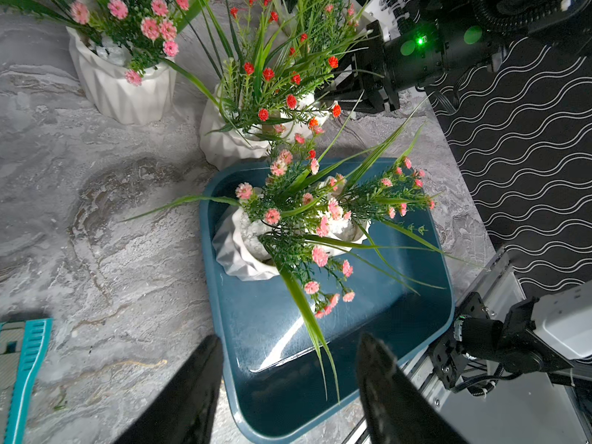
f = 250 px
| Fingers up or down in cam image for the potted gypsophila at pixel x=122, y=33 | up |
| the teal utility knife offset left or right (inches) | left 8.4 |
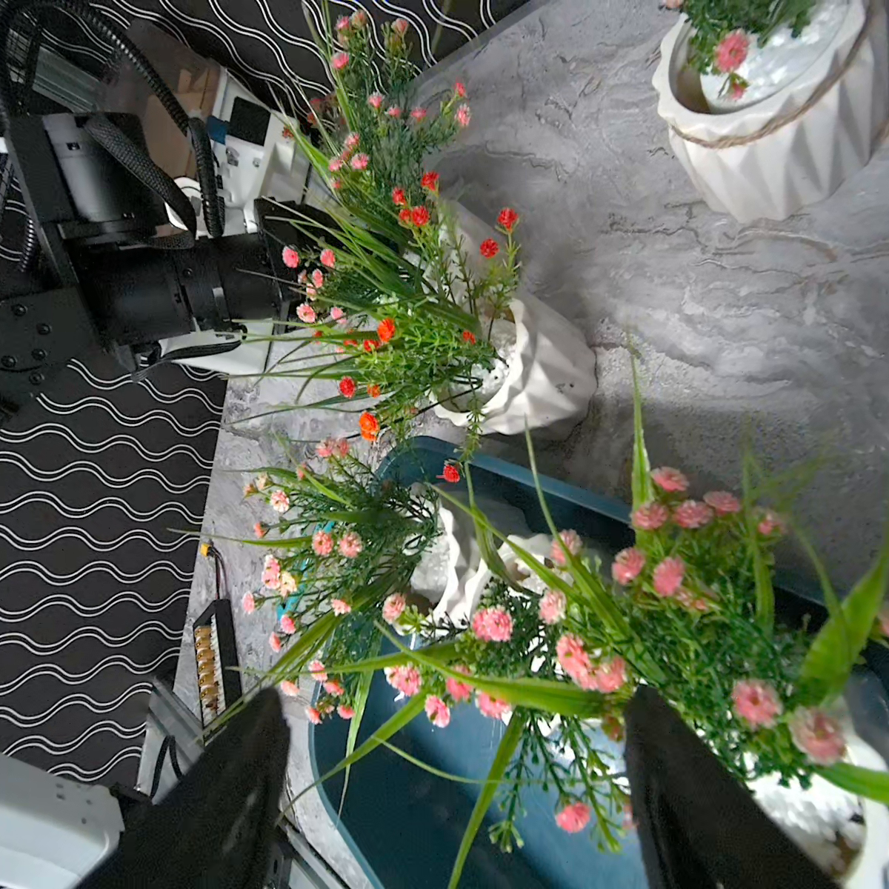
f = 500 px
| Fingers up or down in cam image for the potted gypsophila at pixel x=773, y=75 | up |
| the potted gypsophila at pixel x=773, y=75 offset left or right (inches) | right 5.3 |
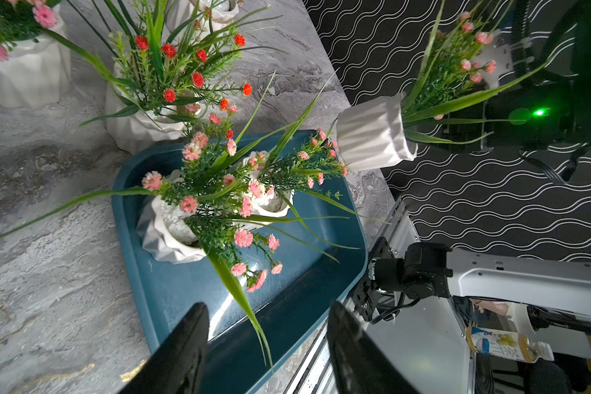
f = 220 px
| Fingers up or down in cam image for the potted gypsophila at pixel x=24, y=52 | up |
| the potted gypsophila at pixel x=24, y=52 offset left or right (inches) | left 7.6 |
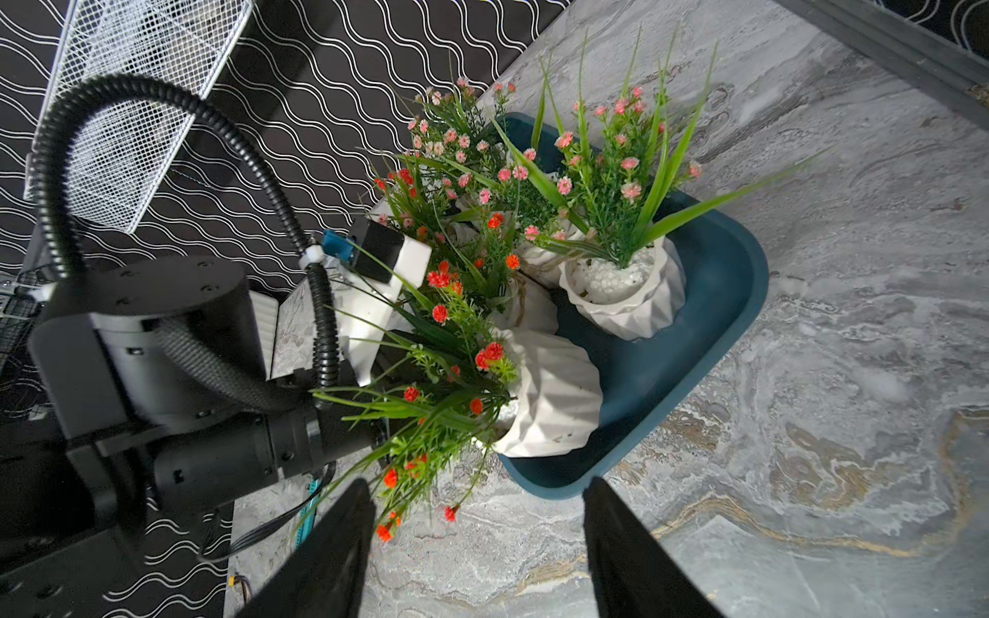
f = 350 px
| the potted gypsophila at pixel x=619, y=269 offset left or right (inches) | right 4.4 |
